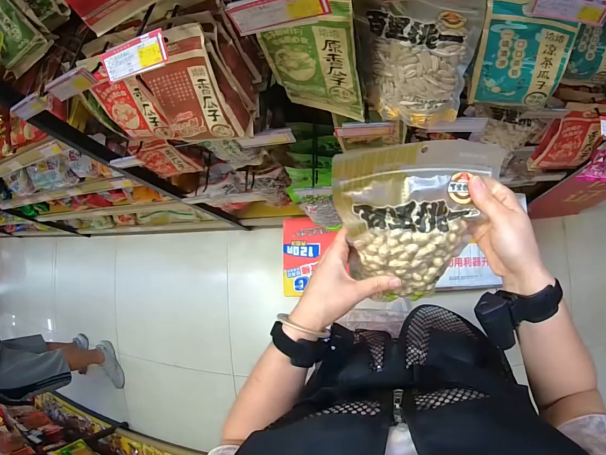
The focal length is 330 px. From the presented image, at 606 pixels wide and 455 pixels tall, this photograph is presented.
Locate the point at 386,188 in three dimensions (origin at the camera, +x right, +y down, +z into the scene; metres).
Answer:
(0.081, -0.037, 0.313)

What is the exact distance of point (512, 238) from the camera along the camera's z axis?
274 mm

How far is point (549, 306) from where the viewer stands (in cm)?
26.1

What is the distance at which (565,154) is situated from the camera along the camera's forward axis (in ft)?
1.84

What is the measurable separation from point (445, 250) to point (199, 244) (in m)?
1.39

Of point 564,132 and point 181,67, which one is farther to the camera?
point 564,132

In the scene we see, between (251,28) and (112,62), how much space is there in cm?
17.3

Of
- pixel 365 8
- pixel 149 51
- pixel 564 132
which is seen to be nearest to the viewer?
pixel 149 51

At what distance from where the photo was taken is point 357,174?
29.9cm

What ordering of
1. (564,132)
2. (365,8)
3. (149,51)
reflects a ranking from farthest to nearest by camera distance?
(564,132)
(365,8)
(149,51)

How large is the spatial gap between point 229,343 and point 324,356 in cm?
117.0

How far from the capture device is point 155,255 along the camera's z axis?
1589 mm

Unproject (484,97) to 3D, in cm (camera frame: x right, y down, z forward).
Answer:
(25.2, -18.8, 39.4)

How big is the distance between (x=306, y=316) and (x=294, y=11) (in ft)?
1.02

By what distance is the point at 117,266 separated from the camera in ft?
5.28

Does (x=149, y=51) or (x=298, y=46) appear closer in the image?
(x=149, y=51)

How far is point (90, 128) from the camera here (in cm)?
71.7

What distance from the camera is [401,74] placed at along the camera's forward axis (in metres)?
0.38

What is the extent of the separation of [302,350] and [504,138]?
596 mm

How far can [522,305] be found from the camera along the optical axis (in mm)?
279

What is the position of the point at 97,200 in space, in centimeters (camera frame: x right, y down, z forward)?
(-78.3, -8.2, 106.1)

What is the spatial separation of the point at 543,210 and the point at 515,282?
100.4cm
